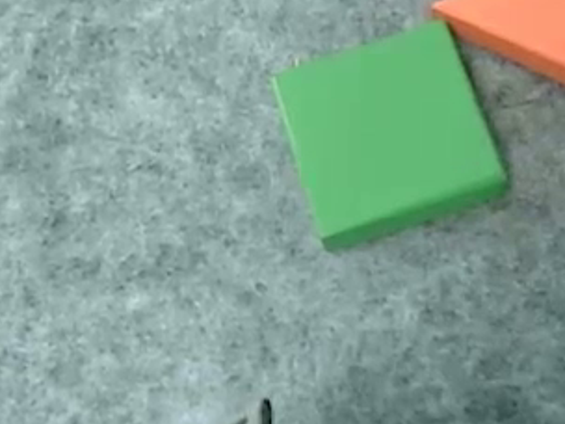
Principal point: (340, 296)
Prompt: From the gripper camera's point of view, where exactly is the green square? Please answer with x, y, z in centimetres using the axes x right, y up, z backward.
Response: (0.8, 2.8, -14.3)

